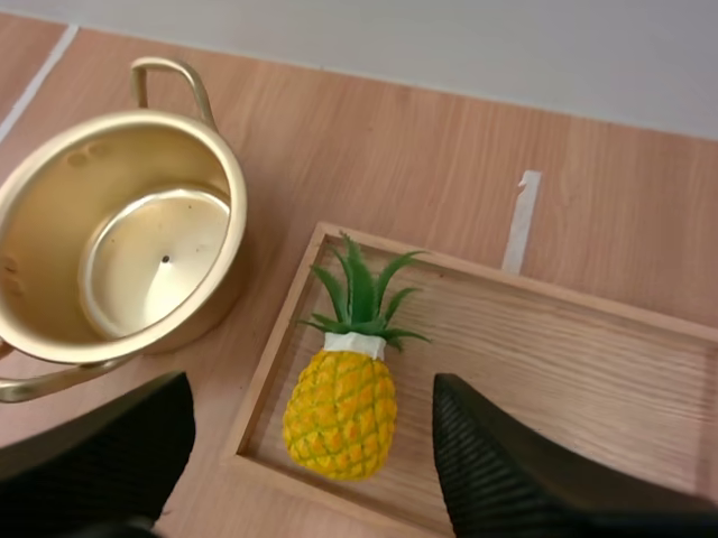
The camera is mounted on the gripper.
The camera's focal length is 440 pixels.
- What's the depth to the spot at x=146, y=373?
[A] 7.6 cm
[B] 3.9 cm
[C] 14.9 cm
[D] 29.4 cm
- [D] 29.4 cm
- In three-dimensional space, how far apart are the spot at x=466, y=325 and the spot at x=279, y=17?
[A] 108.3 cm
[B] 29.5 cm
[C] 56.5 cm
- [B] 29.5 cm
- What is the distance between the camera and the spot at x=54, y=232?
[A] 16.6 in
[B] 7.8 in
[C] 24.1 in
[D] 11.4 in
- [D] 11.4 in
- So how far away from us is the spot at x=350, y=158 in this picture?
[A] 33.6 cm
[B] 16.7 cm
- [A] 33.6 cm
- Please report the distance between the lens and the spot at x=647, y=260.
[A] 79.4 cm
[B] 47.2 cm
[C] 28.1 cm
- [C] 28.1 cm
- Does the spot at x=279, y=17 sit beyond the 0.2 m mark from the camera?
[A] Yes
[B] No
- [A] Yes
